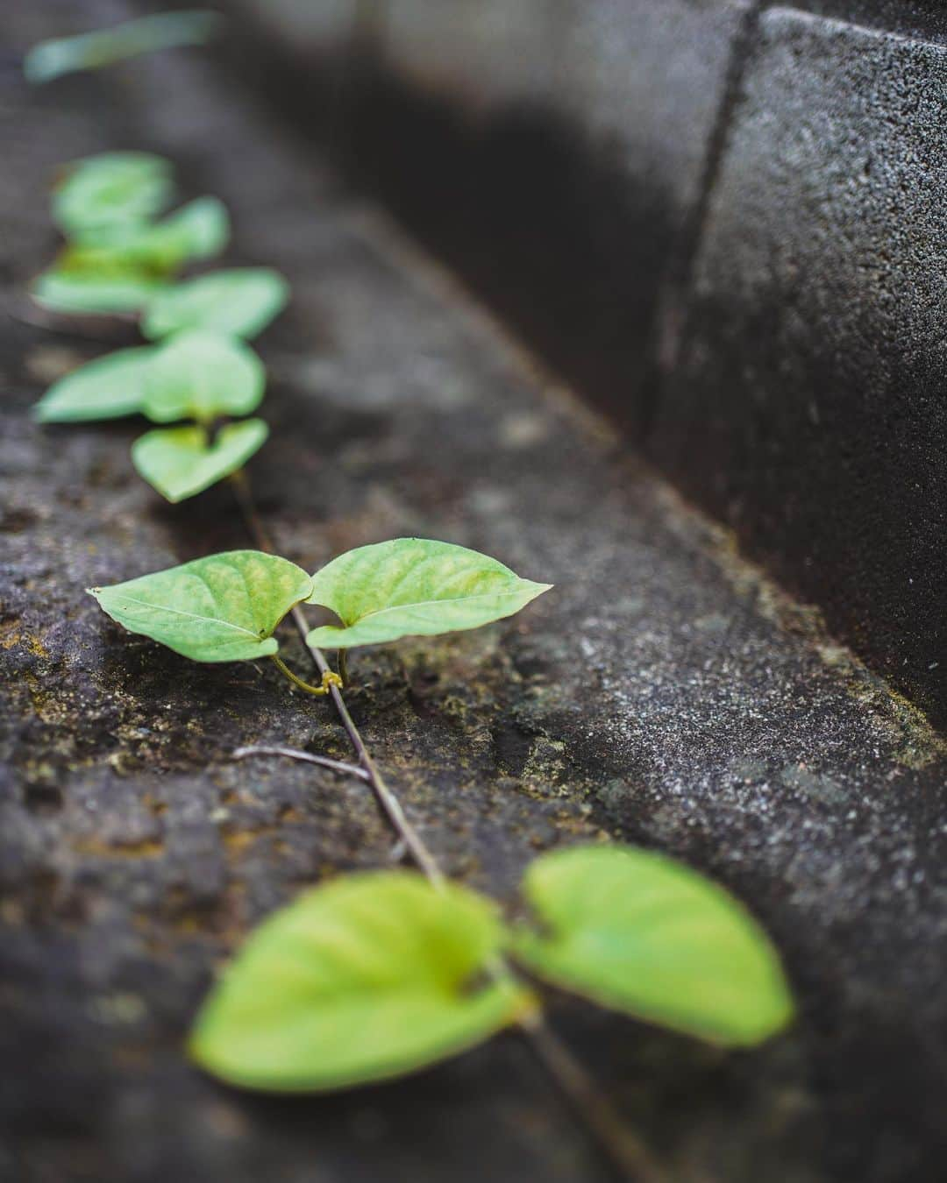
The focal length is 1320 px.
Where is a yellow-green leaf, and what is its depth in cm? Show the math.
Position in the image: (357, 987)
Edge pixels: (191, 1041), (501, 942)
Size in the image = sqrt((501 - 191)**2 + (1041 - 942)**2) = 325 px
Actual size ~ 4.2 cm
Distance = focal length * actual size / size in the image = 1320 * 4.2 / 325 = 17.1 cm
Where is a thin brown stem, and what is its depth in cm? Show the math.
Position in the image: (302, 757)
Edge pixels: (236, 747), (367, 773)
Size in the image = sqrt((367 - 236)**2 + (773 - 747)**2) = 134 px
Actual size ~ 2.3 cm
Distance = focal length * actual size / size in the image = 1320 * 2.3 / 134 = 22.7 cm
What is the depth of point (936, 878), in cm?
20.2
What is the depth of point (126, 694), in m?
0.233
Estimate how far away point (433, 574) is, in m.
0.231
